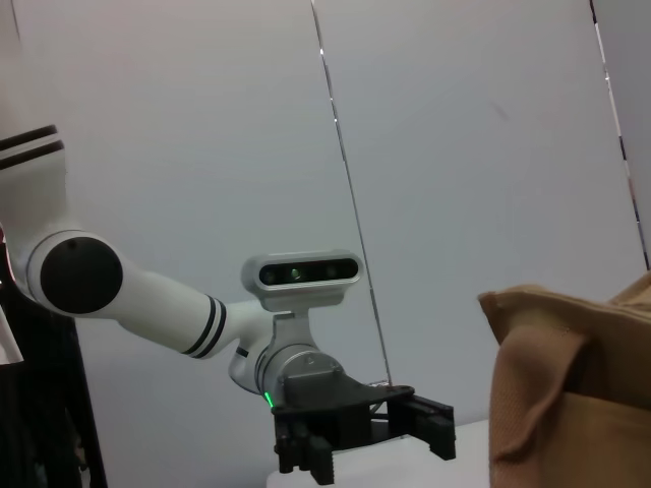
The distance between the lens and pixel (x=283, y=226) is 84.1 centimeters.
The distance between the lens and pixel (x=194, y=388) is 82.3 centimeters.
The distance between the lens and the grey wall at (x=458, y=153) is 87.2 centimeters.
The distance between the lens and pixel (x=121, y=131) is 81.9 centimeters.
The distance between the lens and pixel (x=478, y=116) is 87.9 centimeters.
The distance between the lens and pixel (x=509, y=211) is 87.7 centimeters.
